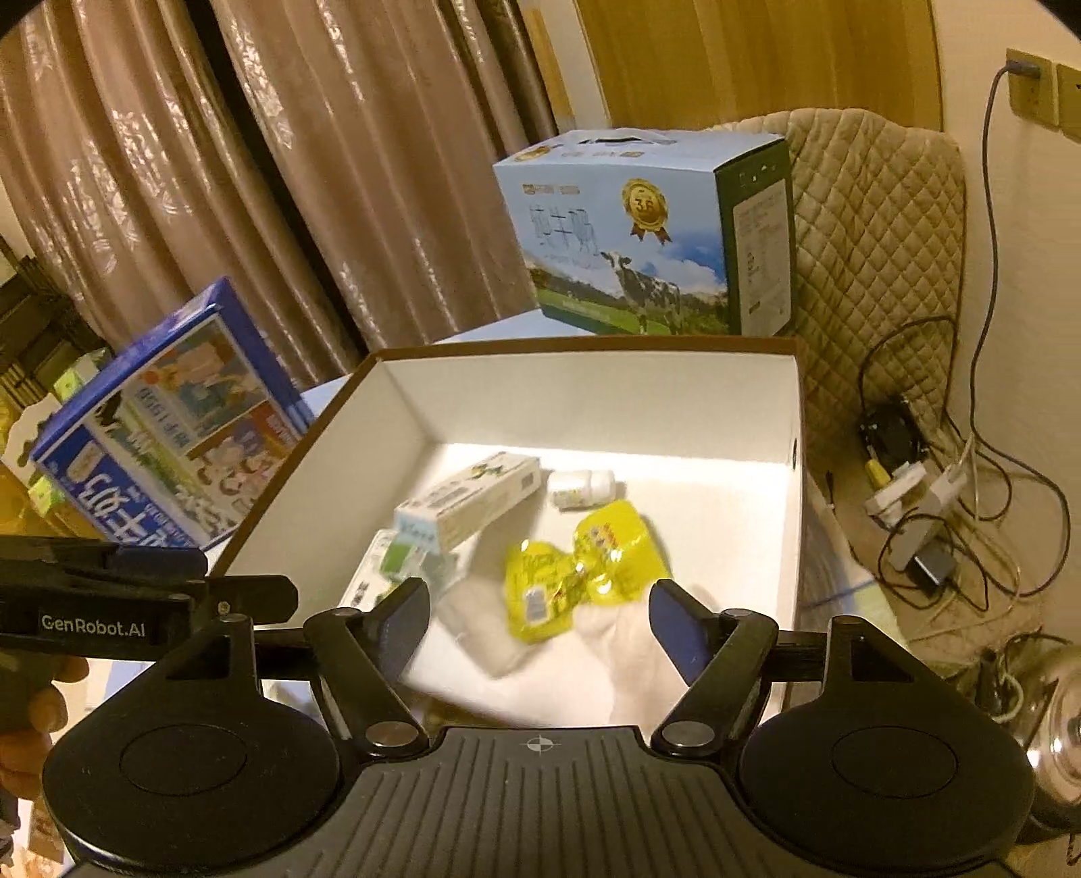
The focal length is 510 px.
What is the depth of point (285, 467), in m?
0.35
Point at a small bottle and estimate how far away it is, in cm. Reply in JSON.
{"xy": [580, 489], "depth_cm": 38.5}
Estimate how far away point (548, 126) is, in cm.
112.4
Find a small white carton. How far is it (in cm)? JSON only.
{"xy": [463, 504], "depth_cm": 34.2}
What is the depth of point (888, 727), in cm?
4.9
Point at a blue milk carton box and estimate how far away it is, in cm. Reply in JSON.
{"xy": [666, 233], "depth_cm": 37.8}
